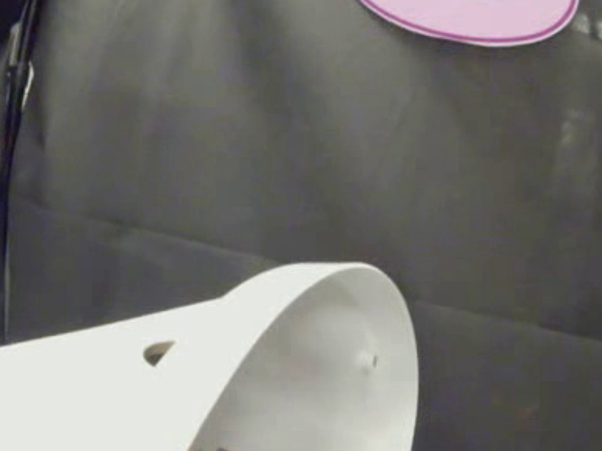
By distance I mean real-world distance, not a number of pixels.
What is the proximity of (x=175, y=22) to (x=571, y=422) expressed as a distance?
74.4 centimetres

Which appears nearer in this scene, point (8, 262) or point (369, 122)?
point (369, 122)

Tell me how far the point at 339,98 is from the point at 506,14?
222 millimetres

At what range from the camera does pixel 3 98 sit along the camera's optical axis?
0.568 m

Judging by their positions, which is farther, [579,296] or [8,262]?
[8,262]

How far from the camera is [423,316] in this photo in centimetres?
55.7

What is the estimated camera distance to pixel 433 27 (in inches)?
19.86

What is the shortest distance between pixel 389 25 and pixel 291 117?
0.164m

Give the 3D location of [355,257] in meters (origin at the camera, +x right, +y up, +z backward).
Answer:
(0.061, -0.040, -0.565)

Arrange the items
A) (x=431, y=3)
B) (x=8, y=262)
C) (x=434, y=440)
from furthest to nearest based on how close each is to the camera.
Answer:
(x=8, y=262), (x=434, y=440), (x=431, y=3)

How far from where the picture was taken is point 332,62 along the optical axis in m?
0.536

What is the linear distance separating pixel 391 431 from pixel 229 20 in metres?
0.518

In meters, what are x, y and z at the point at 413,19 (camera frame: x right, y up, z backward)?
(0.128, 0.258, -0.508)

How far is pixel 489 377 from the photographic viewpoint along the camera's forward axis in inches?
21.69

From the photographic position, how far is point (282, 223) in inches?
22.49

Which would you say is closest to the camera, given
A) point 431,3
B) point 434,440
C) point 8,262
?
point 431,3

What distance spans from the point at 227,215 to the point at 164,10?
0.993 feet

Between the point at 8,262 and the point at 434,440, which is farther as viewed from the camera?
the point at 8,262

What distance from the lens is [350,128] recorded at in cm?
54.4

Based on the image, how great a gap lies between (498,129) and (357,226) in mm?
199

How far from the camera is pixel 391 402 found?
1.223ft

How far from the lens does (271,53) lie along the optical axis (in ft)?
1.793

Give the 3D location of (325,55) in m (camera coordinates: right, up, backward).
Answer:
(0.032, 0.216, -0.536)
